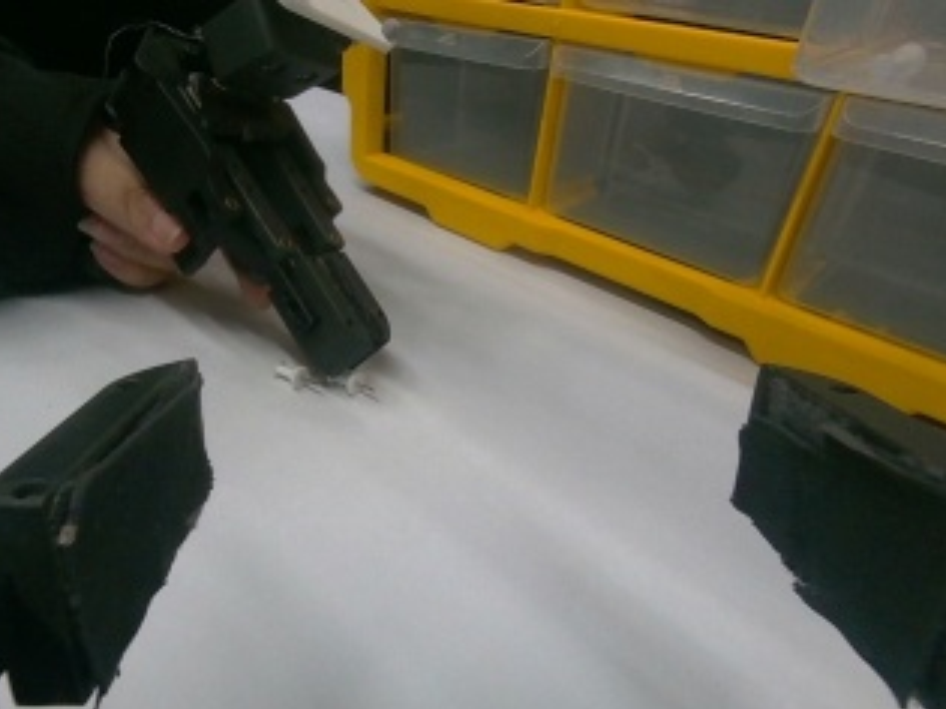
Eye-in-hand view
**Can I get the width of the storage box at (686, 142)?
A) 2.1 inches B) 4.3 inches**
B

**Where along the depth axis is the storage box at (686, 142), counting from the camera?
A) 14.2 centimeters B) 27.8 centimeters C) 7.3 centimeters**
B

